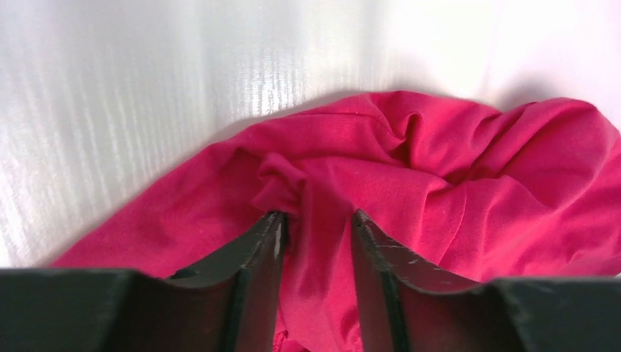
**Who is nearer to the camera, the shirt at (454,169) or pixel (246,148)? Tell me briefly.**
Pixel (246,148) is closer to the camera.

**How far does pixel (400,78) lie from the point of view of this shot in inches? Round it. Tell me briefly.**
It's roughly 7 in from the lens.

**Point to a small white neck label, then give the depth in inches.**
No small white neck label in view, so I can't say.

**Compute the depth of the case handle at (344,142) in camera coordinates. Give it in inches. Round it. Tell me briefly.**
The camera can't see the case handle from here.

